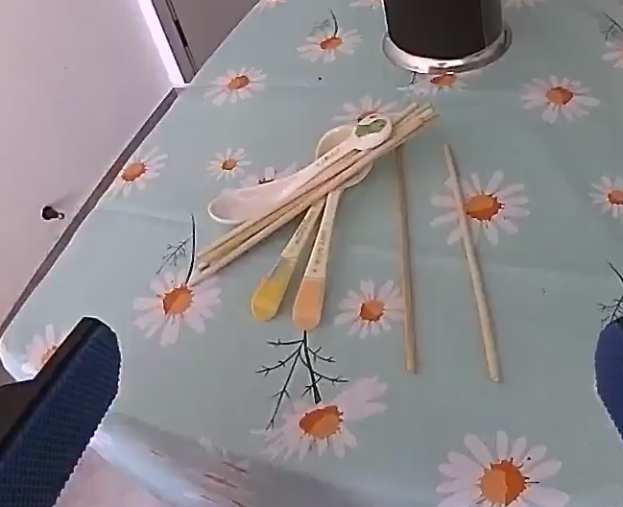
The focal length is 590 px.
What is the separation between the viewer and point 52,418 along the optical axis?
0.090 meters

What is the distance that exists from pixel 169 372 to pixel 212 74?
33.1 cm

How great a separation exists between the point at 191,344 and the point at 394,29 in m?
0.318

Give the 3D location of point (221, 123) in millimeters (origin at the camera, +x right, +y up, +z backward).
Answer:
(-80, 113, -506)

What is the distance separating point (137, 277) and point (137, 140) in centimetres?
173.9

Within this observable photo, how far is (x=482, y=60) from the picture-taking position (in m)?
0.474

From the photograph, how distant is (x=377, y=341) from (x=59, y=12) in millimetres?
1663

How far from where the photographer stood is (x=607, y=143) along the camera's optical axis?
0.383 meters

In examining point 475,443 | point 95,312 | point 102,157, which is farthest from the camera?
point 102,157

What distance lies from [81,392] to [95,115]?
75.00 inches

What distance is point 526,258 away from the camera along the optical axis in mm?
343

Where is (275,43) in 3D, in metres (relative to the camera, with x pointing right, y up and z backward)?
(-0.039, 0.214, -0.579)

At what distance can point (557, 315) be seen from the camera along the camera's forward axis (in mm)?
312

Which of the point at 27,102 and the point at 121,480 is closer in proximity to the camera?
the point at 121,480

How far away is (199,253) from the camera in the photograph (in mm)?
409

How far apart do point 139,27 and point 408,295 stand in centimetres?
187.1

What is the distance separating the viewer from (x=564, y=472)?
0.257 meters

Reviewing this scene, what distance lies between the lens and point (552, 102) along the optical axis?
425 millimetres

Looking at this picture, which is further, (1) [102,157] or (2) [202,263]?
(1) [102,157]

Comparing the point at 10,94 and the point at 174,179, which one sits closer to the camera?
the point at 174,179

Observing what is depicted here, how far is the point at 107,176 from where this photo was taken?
191.7cm

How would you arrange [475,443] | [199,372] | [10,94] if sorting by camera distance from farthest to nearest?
[10,94] → [199,372] → [475,443]

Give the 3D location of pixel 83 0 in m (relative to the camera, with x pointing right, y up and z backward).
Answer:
(-0.738, 0.773, -1.646)
